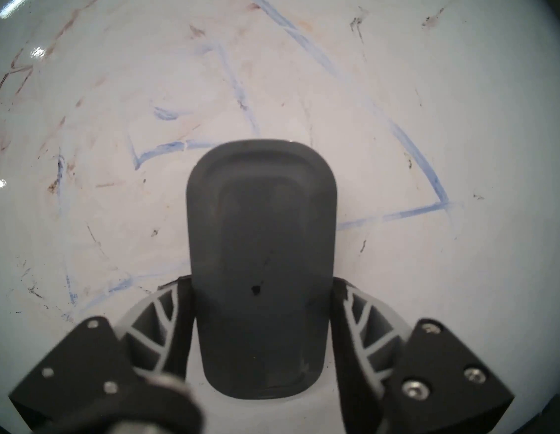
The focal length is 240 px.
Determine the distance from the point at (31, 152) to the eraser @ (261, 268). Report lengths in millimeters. It's about 128 mm.
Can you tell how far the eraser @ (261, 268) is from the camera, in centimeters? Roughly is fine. I'd estimate 10 cm.
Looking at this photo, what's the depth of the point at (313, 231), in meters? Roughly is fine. I'd say 0.10 m.
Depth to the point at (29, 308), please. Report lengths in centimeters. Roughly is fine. That's 11 cm.
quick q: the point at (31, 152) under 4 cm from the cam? no
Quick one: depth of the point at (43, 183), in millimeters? Close to 98 mm.
